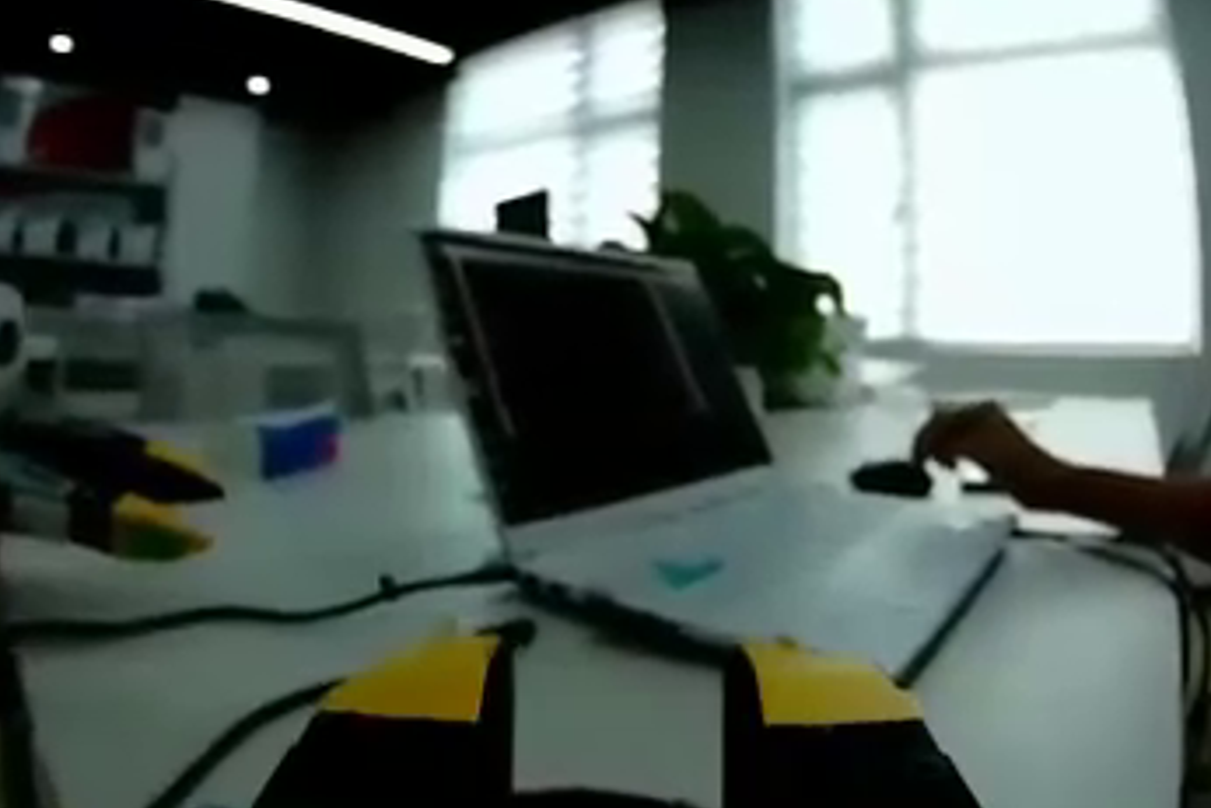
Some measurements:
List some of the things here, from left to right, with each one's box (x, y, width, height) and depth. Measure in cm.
1. silver laptop: [424, 231, 584, 448]; 55.6 cm
2. green potted plant: [634, 189, 210, 217]; 92.9 cm

